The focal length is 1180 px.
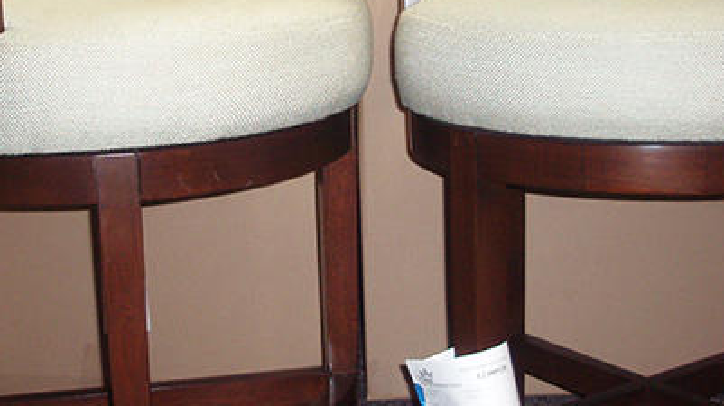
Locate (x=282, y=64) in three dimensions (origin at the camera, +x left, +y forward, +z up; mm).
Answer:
(77, 1146, 135)

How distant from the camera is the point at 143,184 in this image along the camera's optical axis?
1.14 meters

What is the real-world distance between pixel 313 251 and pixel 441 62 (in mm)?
700

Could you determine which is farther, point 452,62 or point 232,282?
point 232,282

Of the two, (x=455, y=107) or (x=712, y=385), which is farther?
(x=712, y=385)

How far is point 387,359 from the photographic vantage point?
5.95ft

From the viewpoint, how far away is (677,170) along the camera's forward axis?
1093 millimetres

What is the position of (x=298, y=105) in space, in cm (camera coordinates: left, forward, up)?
(6, 118, 10)

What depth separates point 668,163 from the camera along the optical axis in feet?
3.59

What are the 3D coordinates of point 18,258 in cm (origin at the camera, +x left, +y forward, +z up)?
(51, 177, -8)

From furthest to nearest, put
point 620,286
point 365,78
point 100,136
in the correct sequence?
point 620,286
point 365,78
point 100,136

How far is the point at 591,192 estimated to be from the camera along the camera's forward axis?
3.71 ft

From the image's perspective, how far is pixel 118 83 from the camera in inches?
42.3

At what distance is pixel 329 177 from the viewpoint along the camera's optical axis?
145 centimetres

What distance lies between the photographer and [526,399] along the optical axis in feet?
6.08

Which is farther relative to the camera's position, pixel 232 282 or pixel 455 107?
pixel 232 282

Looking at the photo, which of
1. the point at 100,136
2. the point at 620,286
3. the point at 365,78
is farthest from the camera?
the point at 620,286

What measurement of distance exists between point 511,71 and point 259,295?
82cm

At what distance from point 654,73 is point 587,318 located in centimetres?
82

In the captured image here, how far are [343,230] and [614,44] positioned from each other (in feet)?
1.70

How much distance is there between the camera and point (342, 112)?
4.27 ft

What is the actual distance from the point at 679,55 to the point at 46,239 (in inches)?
41.8

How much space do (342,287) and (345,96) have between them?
0.33 meters
